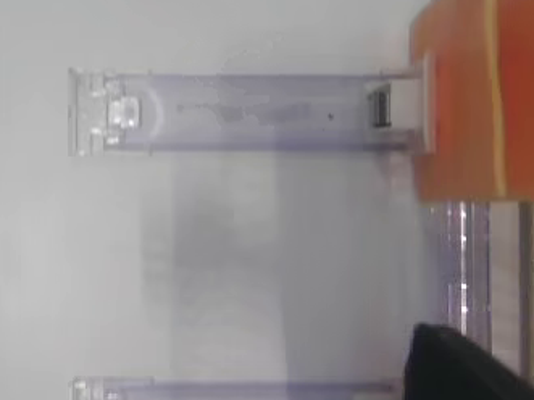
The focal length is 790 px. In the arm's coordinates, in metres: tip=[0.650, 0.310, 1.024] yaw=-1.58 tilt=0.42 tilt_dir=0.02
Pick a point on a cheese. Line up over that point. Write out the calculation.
Cheese: pixel (507, 78)
Spot straight below the gripper: (188, 259)
Offset right in the image: about 0.116 m
Offset up in the image: about 0.070 m
Image right, in the arm's axes = (cos(yaw), sin(yaw)) = (cos(-1.58), sin(-1.58)) = (-0.009, -1.000)
Image up, in the arm's axes = (-sin(yaw), cos(yaw)) = (1.000, -0.009)
Move = offset right * image right + offset up * image up = 0.116 * (-0.009, -1.000) + 0.070 * (1.000, -0.009) = (0.069, -0.117) m
Goal = tip + move = (0.650, 0.310) + (0.069, -0.117) = (0.719, 0.193) m
Distance to move = sqrt(0.069^2 + (-0.117)^2) = 0.136 m
Lined up to begin with (within 0.02 m)? 0.136 >= 0.02, so no
